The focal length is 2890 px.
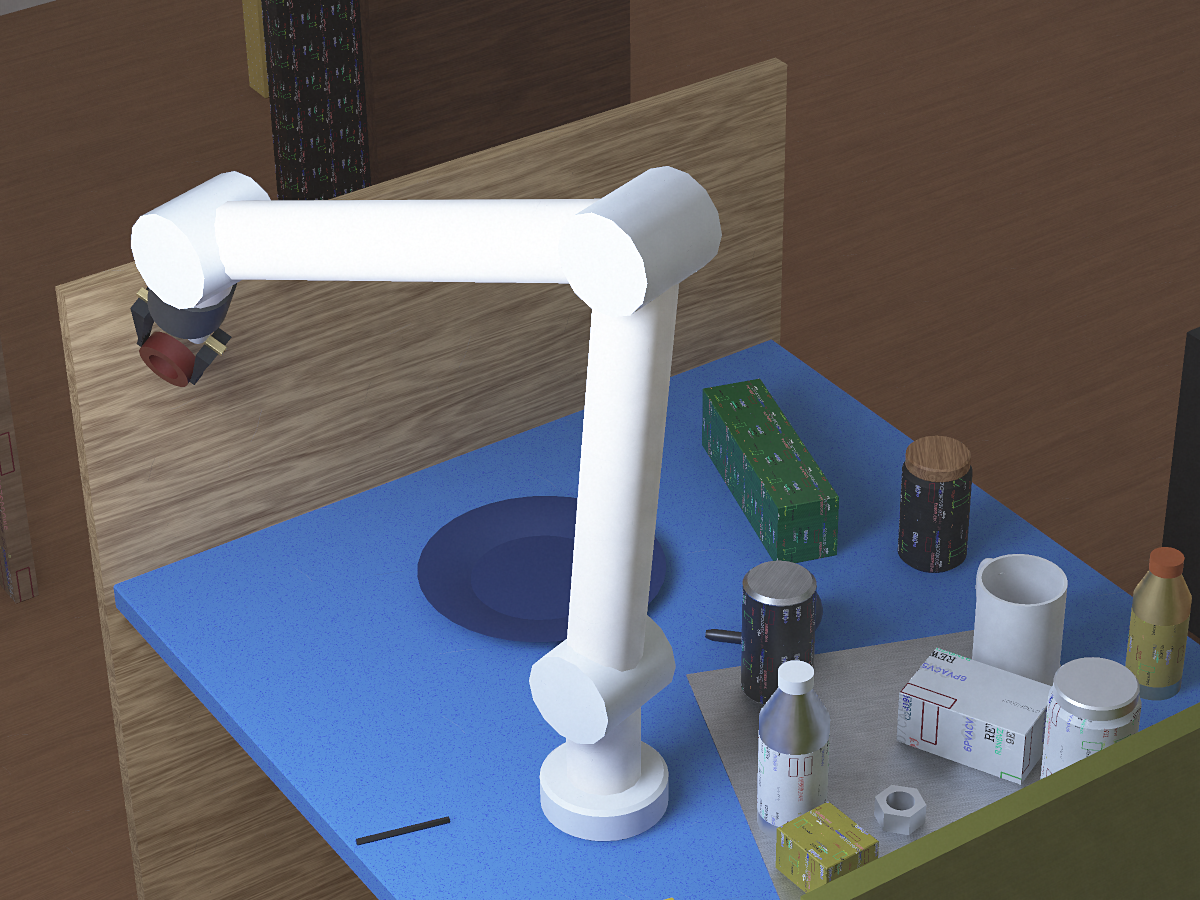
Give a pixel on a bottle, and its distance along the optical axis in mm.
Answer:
[1159,626], 2575 mm

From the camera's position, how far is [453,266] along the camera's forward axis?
2230 mm

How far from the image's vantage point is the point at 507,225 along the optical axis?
2.197 m

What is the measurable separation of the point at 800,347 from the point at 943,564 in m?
1.899

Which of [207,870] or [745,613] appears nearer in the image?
[745,613]

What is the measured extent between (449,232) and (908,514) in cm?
71.4

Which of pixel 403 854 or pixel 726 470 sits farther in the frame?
pixel 726 470

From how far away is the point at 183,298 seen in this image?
236.1 cm

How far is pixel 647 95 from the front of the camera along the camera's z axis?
541.0 cm

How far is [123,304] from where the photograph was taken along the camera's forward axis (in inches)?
104.08

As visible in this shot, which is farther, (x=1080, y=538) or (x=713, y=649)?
(x=1080, y=538)

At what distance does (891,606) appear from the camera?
274.4 cm

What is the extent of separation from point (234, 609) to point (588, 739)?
1.605ft

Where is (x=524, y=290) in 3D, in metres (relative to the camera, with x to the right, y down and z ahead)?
(-0.076, -0.161, 2.914)

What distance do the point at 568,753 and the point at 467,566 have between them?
14.69 inches

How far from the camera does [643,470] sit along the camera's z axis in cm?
227.0

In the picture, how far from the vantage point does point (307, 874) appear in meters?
3.126

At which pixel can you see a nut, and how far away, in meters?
(900, 809), 2.497 meters

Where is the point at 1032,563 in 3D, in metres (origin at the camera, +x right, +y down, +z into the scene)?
(0.393, 0.103, 2.625)
